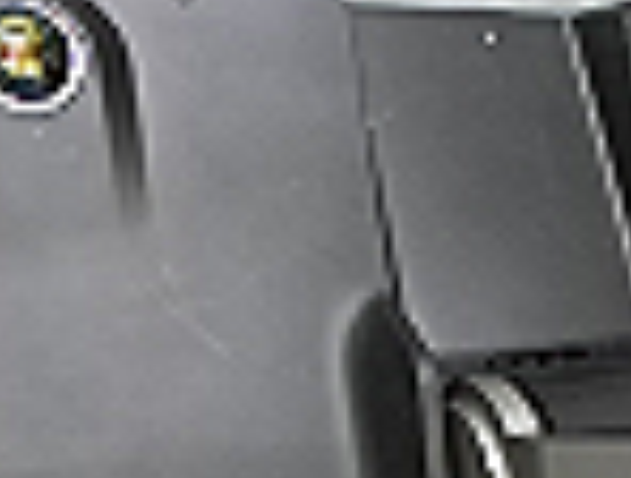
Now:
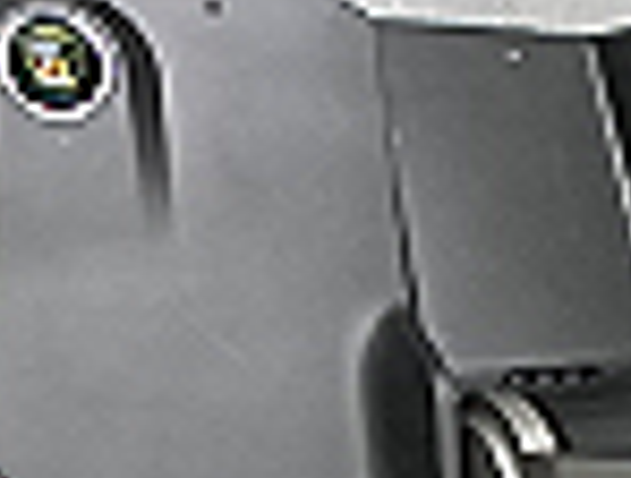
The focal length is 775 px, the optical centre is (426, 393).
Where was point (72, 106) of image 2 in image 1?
[43, 97]
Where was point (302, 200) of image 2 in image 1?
[281, 188]
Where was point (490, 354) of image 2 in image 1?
[473, 338]
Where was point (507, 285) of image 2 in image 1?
[490, 269]
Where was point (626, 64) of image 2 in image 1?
[607, 42]
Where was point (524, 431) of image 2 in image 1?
[507, 413]
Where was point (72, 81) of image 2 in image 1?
[42, 71]
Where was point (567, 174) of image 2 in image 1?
[548, 156]
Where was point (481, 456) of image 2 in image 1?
[465, 440]
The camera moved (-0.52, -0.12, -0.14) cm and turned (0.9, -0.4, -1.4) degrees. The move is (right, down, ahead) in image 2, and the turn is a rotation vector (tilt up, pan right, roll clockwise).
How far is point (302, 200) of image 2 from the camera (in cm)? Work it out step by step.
Same point in image 1: (281, 188)
Lens distortion: small
Without the rotation = (281, 188) rotated by (-0.9, 0.4, 1.4) degrees = (292, 198)
Parallax in x = 292 - 302 = -10 px
Pixels from centre = 292 - 426 = -134 px
Depth = (focal length * move right - pixels from centre * move ahead) / parallax = (775 * (-0.52) - (-134) * (-0.14)) / (-10) = (-403 - 18.76) / (-10) = -421.76 / (-10) = 42.2 cm
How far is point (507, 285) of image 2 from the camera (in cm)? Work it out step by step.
Same point in image 1: (490, 269)
Lens distortion: small
Without the rotation = (490, 269) rotated by (-0.9, 0.4, 1.4) degrees = (498, 283)
Parallax in x = 498 - 507 = -9 px, too small to triangulate
Depth ≈ 49.5 cm
